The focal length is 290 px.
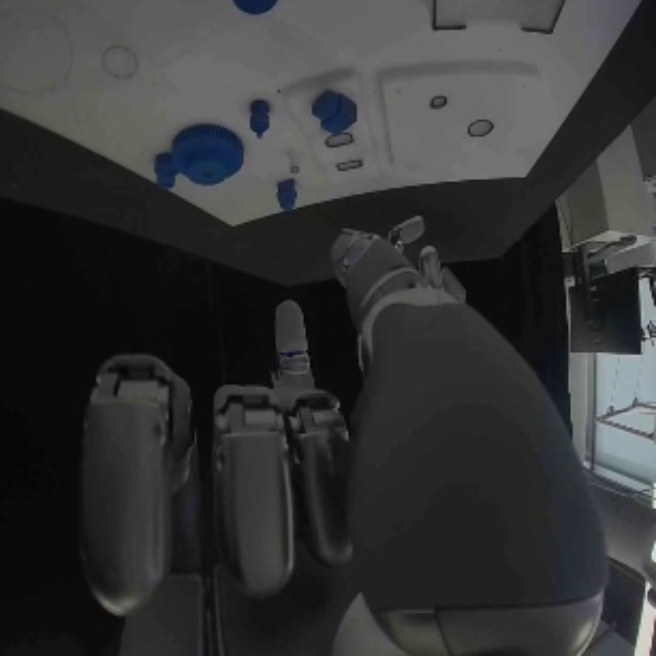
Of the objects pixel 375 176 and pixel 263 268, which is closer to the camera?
pixel 375 176

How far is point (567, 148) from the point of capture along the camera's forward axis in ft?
0.70

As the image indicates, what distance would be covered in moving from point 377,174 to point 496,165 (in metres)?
0.13

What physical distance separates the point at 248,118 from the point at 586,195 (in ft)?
5.56

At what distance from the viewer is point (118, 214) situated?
0.961 feet

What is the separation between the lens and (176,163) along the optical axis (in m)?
0.21

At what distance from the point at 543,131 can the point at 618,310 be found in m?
1.49

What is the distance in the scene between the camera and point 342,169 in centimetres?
27.2

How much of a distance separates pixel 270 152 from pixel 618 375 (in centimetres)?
328.2

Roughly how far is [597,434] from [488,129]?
11.422 ft

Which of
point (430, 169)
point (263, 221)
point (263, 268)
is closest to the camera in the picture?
point (430, 169)

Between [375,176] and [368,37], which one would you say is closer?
[368,37]

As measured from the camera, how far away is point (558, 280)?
3.982 feet

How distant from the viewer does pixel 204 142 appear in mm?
200

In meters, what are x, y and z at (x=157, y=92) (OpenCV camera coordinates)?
(-0.118, -0.128, 0.156)

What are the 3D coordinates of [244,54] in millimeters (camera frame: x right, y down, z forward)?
(-54, -134, 146)

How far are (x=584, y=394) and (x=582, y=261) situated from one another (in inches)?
70.31

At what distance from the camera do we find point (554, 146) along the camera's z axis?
215mm

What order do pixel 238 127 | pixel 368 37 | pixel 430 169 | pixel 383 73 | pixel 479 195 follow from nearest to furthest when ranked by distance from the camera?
pixel 368 37
pixel 383 73
pixel 238 127
pixel 430 169
pixel 479 195

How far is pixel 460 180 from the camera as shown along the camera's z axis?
0.994 ft

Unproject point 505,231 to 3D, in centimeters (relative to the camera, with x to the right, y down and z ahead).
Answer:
(32.2, -14.9, 45.6)

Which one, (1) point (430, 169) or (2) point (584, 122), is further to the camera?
(1) point (430, 169)

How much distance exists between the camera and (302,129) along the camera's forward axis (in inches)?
8.30
